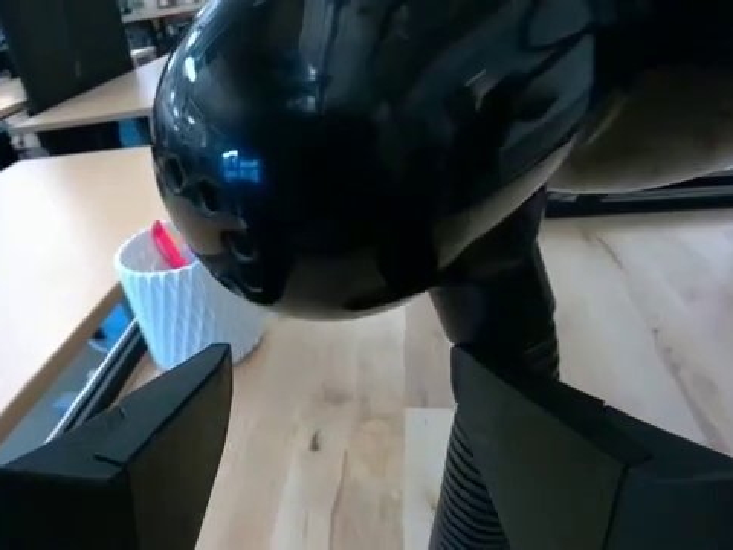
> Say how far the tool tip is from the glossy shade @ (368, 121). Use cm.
5.7
